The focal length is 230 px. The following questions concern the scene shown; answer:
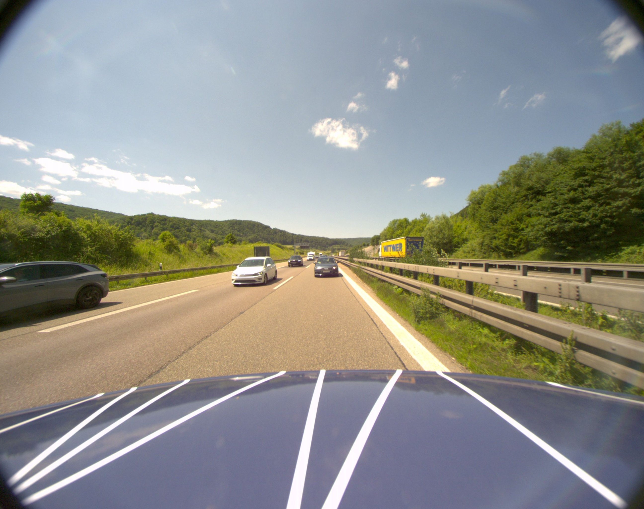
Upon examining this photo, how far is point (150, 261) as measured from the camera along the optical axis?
20.8 m

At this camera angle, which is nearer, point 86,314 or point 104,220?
point 86,314

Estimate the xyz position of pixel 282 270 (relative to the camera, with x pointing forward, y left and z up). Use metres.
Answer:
(24.93, 4.54, -1.52)

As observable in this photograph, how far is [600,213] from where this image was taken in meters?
19.1

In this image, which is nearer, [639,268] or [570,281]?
[570,281]

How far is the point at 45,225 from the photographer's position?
14304 millimetres

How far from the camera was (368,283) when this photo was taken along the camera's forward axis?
423 inches

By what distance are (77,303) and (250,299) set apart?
5.22 m

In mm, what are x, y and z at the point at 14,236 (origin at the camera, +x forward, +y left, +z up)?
(12542, 17143, 1131)

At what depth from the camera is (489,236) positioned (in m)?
33.7

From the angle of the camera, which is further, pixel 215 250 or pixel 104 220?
pixel 215 250

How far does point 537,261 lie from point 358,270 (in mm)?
24277

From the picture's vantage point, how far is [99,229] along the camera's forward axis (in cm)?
1700

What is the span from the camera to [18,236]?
13004 millimetres

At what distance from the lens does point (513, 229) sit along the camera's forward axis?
28873 millimetres

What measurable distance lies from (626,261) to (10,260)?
41.2 meters

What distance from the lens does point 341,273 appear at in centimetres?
1913

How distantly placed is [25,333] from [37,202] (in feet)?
84.6

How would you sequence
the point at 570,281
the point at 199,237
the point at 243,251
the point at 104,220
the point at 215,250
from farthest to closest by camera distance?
the point at 243,251 → the point at 215,250 → the point at 199,237 → the point at 104,220 → the point at 570,281

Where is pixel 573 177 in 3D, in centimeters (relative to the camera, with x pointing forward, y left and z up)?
(2162, -2393, 760)

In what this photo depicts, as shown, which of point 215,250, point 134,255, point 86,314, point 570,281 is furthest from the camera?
point 215,250

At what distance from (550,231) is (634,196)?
5372 mm

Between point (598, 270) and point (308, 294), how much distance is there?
68.7ft
